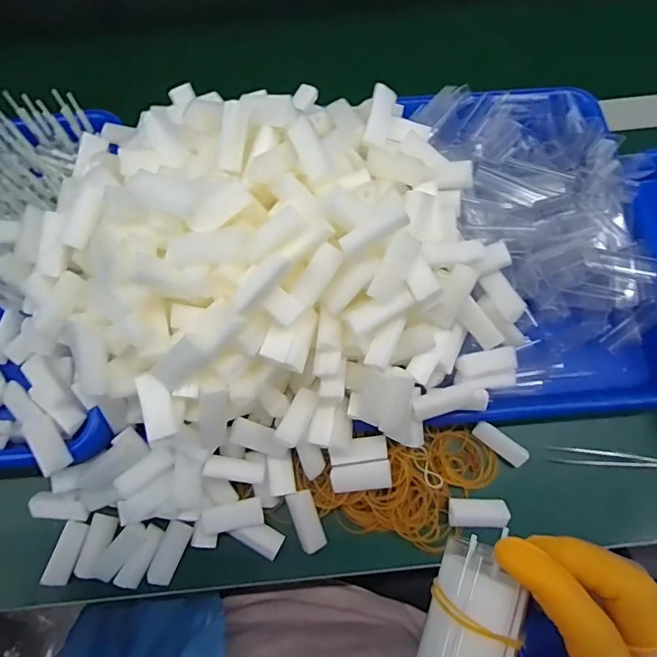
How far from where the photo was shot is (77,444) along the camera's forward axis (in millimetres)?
365

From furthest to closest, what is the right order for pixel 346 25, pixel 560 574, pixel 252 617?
pixel 346 25, pixel 252 617, pixel 560 574

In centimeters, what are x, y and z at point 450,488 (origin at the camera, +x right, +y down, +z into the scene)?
(10.1, 13.2, 39.5)

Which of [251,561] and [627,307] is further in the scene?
[627,307]

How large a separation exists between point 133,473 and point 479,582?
26.4cm

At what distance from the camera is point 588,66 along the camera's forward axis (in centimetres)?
154.3

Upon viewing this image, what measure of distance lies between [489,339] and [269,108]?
0.764ft

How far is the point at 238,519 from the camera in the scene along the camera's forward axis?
37.6 centimetres

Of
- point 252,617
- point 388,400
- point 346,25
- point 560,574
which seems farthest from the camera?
point 346,25

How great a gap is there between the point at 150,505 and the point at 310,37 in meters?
1.587

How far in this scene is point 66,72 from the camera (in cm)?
106.9

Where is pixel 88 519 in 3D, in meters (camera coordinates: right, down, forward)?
(-0.196, 0.156, 0.391)

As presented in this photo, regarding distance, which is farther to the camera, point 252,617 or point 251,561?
point 252,617

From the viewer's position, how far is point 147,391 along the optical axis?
32.0cm

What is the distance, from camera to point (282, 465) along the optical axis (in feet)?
1.251

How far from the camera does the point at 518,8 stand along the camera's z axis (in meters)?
1.507

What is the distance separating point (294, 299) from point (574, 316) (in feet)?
0.867

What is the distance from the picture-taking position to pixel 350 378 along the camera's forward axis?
1.206 feet

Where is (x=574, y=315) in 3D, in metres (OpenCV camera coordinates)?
(0.218, -0.012, 0.424)

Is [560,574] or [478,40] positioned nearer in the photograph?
[560,574]

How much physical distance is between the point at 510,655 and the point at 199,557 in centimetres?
26.2

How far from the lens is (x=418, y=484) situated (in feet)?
1.280

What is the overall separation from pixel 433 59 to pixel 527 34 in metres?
0.299
